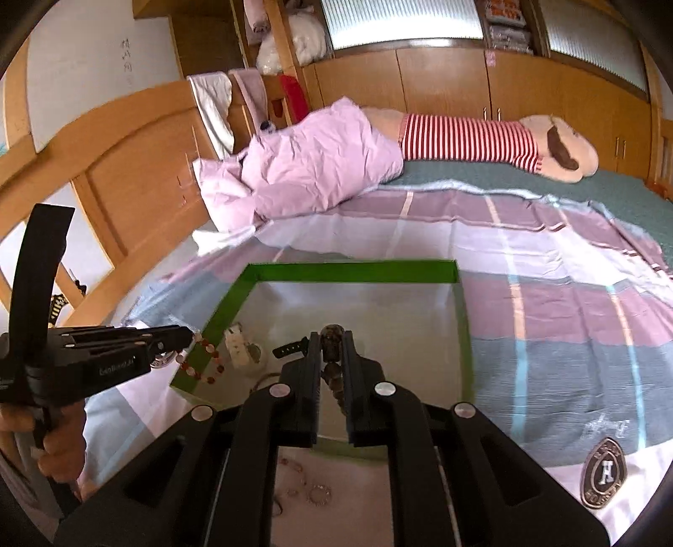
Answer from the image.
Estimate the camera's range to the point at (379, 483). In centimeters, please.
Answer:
16.7 cm
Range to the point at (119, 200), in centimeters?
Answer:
41.3 cm
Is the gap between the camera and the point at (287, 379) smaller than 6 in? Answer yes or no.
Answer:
Yes
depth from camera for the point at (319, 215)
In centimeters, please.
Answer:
58.7 cm
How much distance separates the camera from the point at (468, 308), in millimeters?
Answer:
296 mm
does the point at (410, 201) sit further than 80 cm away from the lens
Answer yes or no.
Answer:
No
